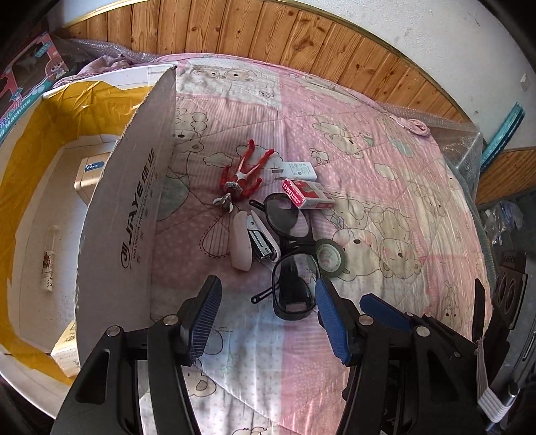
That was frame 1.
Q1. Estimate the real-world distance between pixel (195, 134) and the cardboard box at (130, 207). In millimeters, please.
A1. 196

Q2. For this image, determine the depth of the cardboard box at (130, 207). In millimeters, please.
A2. 121

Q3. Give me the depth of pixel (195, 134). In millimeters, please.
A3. 272

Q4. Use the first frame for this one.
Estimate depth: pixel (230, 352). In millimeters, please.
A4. 163

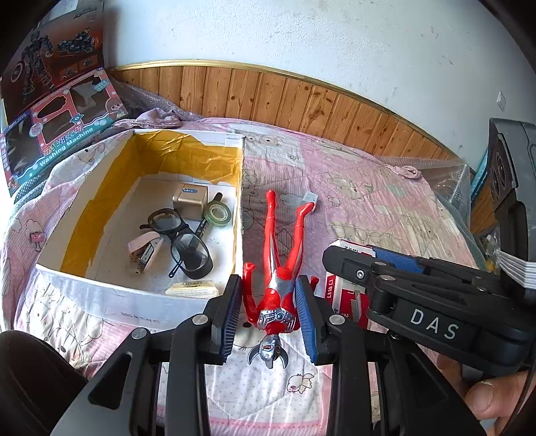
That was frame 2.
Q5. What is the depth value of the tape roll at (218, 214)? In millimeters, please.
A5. 351

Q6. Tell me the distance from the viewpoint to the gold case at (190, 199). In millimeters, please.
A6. 312

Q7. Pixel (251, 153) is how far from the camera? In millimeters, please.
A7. 548

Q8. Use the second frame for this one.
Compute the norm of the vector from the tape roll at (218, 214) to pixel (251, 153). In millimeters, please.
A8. 275

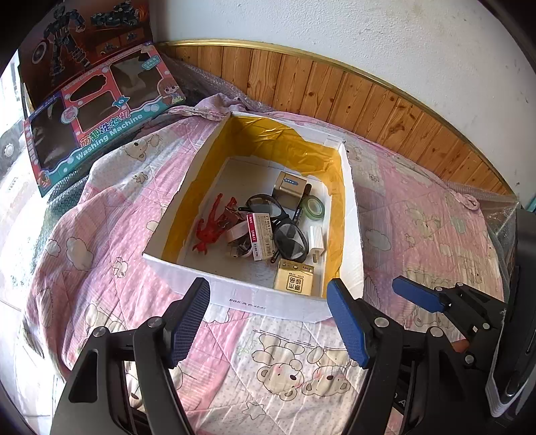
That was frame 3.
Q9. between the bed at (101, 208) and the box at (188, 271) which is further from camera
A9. bed

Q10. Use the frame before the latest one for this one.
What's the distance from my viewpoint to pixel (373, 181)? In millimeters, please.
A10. 610

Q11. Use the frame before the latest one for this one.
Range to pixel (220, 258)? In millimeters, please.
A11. 305

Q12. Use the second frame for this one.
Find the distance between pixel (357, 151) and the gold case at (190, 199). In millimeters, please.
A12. 685

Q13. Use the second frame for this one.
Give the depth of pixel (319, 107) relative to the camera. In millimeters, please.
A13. 626

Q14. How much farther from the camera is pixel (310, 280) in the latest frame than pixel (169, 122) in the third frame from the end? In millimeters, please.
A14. 96

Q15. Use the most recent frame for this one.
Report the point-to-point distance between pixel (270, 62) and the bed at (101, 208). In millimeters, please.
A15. 580

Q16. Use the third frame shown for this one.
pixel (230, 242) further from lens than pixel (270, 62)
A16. Nope

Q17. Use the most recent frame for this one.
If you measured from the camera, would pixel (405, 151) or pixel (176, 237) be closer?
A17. pixel (176, 237)

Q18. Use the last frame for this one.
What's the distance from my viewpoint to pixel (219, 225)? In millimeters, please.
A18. 329

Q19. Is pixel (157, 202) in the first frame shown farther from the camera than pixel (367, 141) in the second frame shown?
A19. Nope

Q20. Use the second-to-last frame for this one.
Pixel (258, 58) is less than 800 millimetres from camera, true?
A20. Yep

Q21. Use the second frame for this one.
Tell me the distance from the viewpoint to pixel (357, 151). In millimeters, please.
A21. 726

